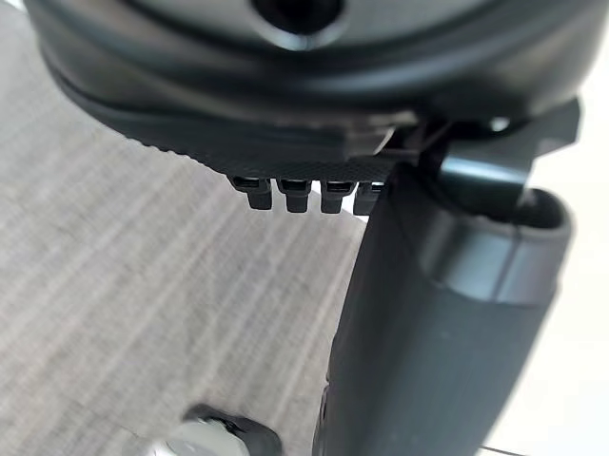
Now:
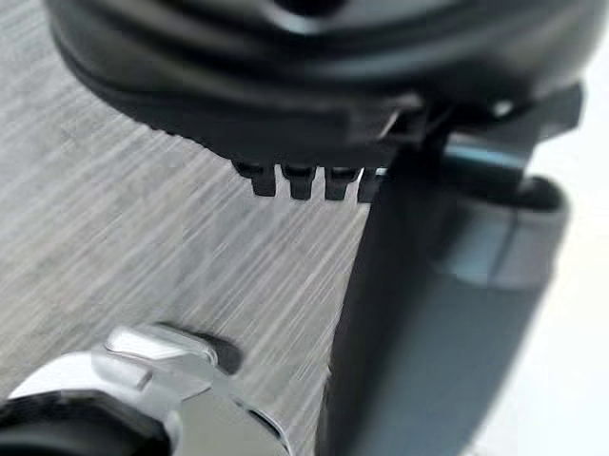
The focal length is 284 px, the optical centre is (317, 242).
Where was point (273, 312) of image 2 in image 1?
[291, 358]
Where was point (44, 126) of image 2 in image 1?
[41, 230]
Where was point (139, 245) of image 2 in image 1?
[144, 320]
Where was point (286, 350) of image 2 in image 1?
[314, 396]
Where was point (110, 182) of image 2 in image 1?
[109, 266]
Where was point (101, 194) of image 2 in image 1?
[101, 279]
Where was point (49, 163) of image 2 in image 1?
[49, 262]
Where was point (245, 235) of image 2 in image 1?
[247, 285]
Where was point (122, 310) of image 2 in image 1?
[136, 391]
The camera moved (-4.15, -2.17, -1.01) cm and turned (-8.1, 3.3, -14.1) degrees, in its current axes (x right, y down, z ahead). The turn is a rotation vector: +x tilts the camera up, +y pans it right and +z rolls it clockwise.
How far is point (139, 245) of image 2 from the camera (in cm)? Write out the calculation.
Match in image 1: (144, 320)
Lens distortion: small
Corrected for the turn = (144, 320) rotated by (8.1, -3.3, 14.1) degrees = (115, 234)
Parallax in x = 115 - 139 = -24 px
Pixels from centre = 115 - 317 = -202 px
Depth = (focal length * move right - pixels from centre * move ahead) / parallax = (284 * (-4.15) - (-202) * (-1.01)) / (-24) = (-1178.6 - 204.02) / (-24) = -1382.62 / (-24) = 57.6 cm
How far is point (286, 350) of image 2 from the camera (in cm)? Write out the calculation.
Match in image 1: (314, 396)
Lens distortion: small
Corrected for the turn = (314, 396) rotated by (8.1, -3.3, 14.1) degrees = (268, 342)
Parallax in x = 268 - 286 = -18 px
Pixels from centre = 268 - 317 = -49 px
Depth = (focal length * move right - pixels from centre * move ahead) / parallax = (284 * (-4.15) - (-49) * (-1.01)) / (-18) = (-1178.6 - 49.49) / (-18) = -1228.09 / (-18) = 68.2 cm
